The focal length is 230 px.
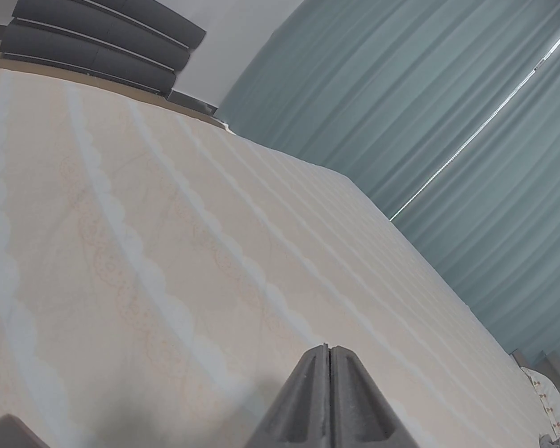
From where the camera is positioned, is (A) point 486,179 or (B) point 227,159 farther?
(A) point 486,179

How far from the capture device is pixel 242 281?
0.176m

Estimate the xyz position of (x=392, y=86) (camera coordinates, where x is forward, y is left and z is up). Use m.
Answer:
(1.222, -0.671, 0.890)

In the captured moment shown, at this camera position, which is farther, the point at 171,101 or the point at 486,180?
the point at 171,101

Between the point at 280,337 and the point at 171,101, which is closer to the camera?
the point at 280,337

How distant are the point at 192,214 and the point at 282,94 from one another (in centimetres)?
172.0

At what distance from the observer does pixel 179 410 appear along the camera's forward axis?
8.5cm

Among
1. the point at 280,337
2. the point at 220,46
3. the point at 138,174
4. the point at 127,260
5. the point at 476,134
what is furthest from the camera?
the point at 220,46

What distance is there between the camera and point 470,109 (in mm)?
981

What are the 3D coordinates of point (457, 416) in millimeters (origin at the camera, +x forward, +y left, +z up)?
(170, -200, -236)

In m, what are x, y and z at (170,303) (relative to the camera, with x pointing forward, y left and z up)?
(0.127, 0.065, -0.045)

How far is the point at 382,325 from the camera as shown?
244 millimetres

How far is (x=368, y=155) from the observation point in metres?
1.358

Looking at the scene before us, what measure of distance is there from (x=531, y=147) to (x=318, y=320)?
1605 millimetres

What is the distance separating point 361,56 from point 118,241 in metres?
1.742

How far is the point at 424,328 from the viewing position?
1.017 feet

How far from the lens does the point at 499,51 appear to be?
802 millimetres

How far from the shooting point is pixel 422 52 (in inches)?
42.60

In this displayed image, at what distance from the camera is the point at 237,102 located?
1830 mm

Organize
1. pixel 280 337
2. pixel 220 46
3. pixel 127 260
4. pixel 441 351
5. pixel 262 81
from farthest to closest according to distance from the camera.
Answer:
pixel 262 81
pixel 220 46
pixel 441 351
pixel 280 337
pixel 127 260

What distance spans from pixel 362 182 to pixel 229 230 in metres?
1.337

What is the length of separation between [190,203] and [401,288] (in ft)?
1.253

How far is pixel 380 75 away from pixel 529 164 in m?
1.090
